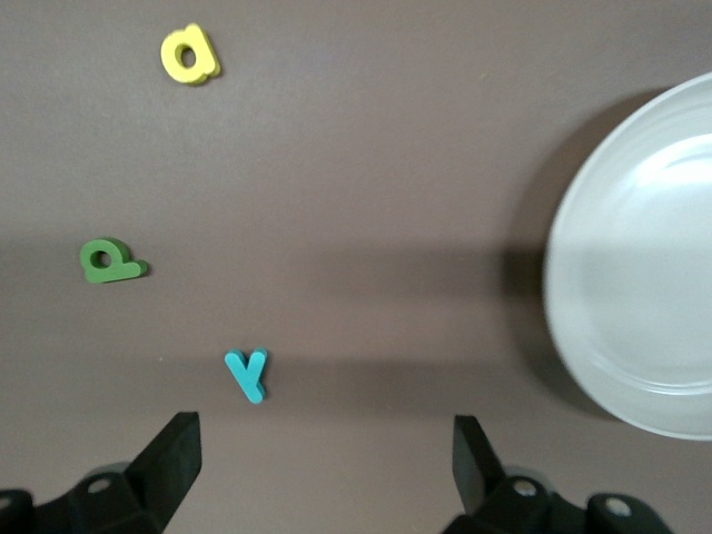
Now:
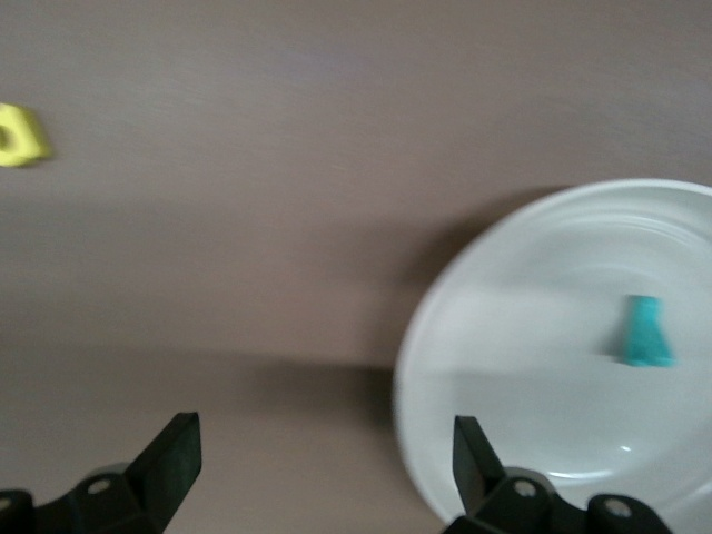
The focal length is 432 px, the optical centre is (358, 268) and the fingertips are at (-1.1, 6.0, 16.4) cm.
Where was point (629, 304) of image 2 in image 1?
out of view
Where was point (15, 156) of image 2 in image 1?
[200, 73]
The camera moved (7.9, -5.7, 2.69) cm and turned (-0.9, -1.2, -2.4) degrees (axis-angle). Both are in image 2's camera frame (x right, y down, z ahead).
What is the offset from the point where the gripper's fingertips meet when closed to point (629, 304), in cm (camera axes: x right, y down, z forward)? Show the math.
Match in image 1: out of view, so can't triangulate
Depth ≈ 20.5 cm
Right of the camera = (x − centre x) × depth / focal length = (629 − 358) × 20.5 / 432 = 12.9 cm
Down from the camera = (y − centre y) × depth / focal length = (304 − 268) × 20.5 / 432 = 1.7 cm
From the fingertips = (right, down, depth) − fingertips = (12.9, 1.7, 20.5) − (-1.1, 6.0, 16.4) = (14.0, -4.3, 4.1) cm
Between the fingers? no
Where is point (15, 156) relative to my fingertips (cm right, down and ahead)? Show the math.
Match in image 1: (200, 73)
Lens distortion: small
With the camera's turn undone = (200, 73) rotated by (0.9, 1.2, 2.4) degrees = (217, 60)
Shift in x = 217 − 15 = 202 px
Pixels from centre = 217 − 358 = -141 px
Depth = (focal length × move right − pixels from centre × move ahead) / shift = (432 × 7.9 − (-141) × 2.69) / 202 = (3412.8 − (-379.29)) / 202 = 3792.09 / 202 = 18.8 cm
Right of the camera ≈ -15.2 cm
Down from the camera ≈ -5.0 cm
From the fingertips = (right, down, depth) − fingertips = (-15.2, -5.0, 18.8) − (-1.1, 6.0, 16.4) = (-14.1, -11.0, 2.4) cm
Between the fingers? no
